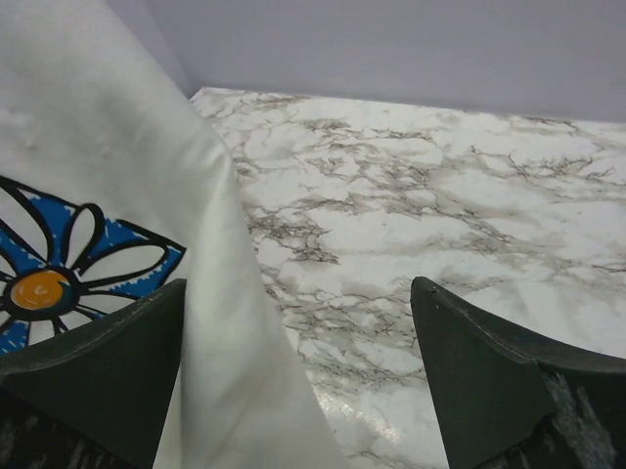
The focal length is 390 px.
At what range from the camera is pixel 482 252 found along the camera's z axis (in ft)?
1.472

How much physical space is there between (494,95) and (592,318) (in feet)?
1.153

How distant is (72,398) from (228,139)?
0.710m

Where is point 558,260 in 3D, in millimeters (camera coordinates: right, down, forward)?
(266, 26, 418)

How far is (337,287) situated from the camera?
0.474m

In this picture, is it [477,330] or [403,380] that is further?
[403,380]

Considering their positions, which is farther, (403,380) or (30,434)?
(403,380)

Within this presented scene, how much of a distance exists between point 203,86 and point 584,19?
749 mm

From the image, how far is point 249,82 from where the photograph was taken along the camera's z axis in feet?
2.691

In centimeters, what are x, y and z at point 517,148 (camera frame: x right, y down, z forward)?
(28.2, -12.3, 53.0)

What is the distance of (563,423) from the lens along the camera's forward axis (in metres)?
0.059

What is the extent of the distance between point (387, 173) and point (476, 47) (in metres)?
0.210

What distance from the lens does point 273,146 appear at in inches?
27.06

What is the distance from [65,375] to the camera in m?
0.074

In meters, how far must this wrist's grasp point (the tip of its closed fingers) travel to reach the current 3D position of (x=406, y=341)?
0.297

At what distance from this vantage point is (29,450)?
6.7 centimetres

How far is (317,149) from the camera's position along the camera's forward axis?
0.647 metres

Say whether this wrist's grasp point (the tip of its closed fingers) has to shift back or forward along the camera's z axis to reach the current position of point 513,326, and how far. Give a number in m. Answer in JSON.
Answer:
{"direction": "back", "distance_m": 0.057}

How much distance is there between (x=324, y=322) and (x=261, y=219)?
0.206 m

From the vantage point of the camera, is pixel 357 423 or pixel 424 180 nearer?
pixel 357 423

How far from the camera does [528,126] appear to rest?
21.62 inches

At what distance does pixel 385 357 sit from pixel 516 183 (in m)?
0.286

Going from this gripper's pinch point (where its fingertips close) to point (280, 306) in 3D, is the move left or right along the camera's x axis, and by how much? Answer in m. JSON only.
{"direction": "left", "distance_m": 0.038}

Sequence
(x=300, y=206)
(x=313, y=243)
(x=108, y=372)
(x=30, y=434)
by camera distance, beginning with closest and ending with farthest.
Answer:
1. (x=30, y=434)
2. (x=108, y=372)
3. (x=313, y=243)
4. (x=300, y=206)

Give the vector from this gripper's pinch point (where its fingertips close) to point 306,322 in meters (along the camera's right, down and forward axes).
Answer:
(-0.005, 0.083, 0.308)

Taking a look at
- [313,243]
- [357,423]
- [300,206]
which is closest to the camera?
[357,423]

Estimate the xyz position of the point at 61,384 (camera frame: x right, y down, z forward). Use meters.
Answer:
(-0.049, 0.028, 0.073)
